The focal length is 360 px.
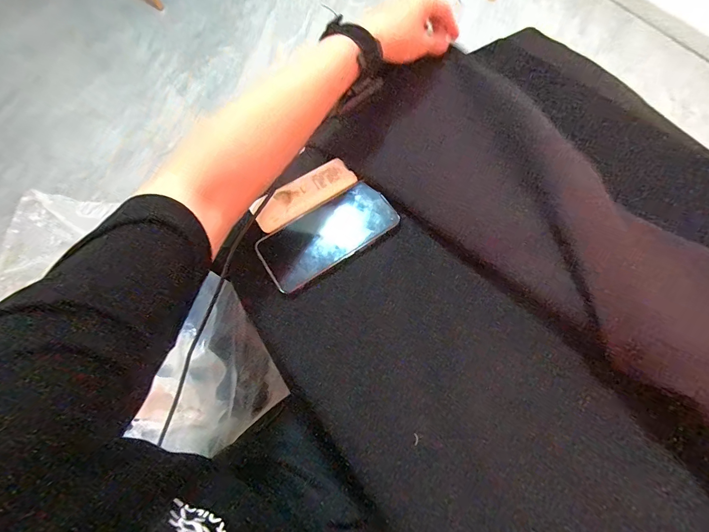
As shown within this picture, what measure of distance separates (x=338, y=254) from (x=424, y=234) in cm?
10.6

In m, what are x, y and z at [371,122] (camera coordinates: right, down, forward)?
(0.021, -0.175, 0.426)

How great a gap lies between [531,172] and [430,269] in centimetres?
16.1

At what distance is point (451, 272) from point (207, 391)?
444 mm

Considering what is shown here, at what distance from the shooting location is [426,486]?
0.42 metres

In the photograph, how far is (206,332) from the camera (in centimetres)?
57.5

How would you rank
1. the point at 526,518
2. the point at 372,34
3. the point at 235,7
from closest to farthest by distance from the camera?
the point at 372,34
the point at 526,518
the point at 235,7

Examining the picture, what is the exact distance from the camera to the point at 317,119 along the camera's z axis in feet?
1.19

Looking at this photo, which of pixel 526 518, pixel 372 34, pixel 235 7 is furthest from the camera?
pixel 235 7

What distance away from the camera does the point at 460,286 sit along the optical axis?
0.44 meters

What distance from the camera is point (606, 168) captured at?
46.0cm

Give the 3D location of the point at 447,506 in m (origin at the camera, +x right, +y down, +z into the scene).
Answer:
(0.104, 0.267, 0.410)

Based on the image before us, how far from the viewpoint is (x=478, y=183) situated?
1.385ft

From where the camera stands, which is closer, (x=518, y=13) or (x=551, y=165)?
(x=551, y=165)

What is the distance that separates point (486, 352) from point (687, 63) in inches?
78.58

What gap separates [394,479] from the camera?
0.42 metres

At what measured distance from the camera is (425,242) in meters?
0.43

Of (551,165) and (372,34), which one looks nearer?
(372,34)

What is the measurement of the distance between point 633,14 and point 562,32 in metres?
0.43

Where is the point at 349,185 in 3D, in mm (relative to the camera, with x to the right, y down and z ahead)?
(-6, -102, 445)

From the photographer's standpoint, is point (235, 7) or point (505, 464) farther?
point (235, 7)

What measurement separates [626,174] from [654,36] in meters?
1.83

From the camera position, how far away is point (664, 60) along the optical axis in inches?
62.13
